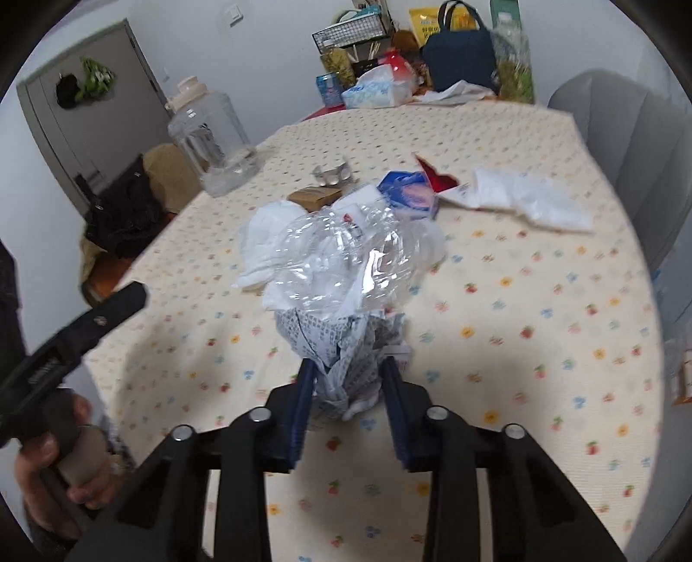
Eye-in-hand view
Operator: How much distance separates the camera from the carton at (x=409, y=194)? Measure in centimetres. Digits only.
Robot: 19.5
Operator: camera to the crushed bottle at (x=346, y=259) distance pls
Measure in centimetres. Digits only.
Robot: 15.8
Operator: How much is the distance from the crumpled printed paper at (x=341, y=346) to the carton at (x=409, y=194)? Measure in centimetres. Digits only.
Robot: 14.2
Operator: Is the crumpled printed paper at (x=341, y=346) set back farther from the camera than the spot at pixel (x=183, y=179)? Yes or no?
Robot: No
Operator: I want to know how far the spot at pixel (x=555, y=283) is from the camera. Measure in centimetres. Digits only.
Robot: 13.6
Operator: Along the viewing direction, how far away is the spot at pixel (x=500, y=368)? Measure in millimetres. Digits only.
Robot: 121
